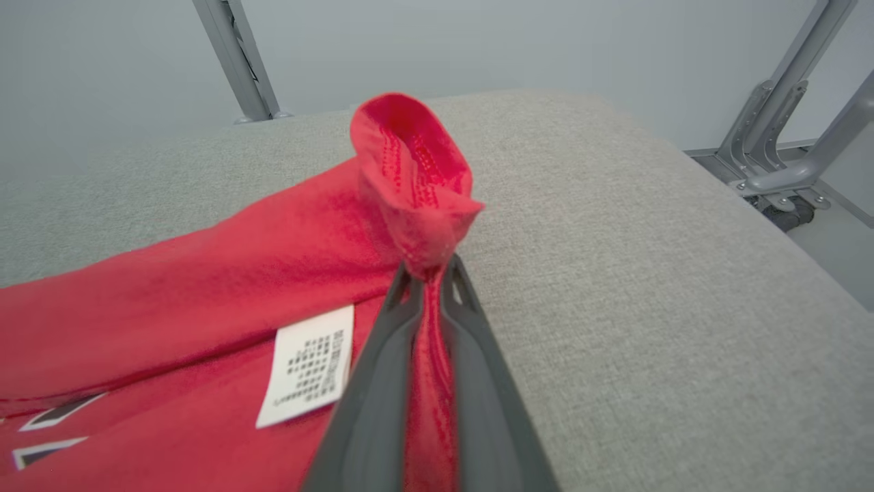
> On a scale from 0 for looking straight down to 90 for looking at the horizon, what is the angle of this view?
43 deg
